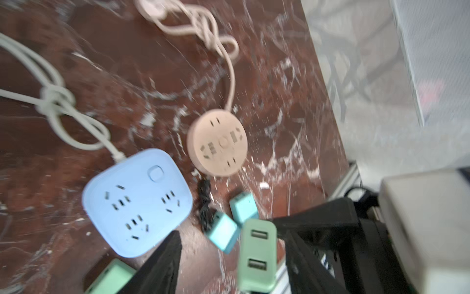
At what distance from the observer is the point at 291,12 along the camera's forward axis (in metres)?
0.488

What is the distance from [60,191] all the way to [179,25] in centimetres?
27.4

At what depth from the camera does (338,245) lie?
0.144 metres

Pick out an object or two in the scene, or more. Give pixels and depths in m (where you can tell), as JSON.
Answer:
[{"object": "black USB cable", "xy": [204, 203]}, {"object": "light-blue square power strip", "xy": [137, 201], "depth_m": 0.190}]

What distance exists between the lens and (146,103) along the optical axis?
0.235 m

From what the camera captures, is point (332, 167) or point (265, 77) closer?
point (265, 77)

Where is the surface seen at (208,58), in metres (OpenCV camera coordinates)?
(-0.047, -0.152, 0.305)

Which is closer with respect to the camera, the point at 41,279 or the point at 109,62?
the point at 41,279

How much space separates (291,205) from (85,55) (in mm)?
436

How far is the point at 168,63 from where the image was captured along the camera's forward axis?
0.261 m

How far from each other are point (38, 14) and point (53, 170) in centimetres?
16.3

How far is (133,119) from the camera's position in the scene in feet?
0.733

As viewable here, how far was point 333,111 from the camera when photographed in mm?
616

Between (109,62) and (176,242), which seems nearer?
(176,242)

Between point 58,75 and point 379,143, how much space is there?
2.538ft

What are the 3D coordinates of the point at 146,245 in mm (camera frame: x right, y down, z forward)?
(-101, 106, 190)

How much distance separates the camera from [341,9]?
50.6 cm

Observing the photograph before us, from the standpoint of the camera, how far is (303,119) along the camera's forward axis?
1.503 ft
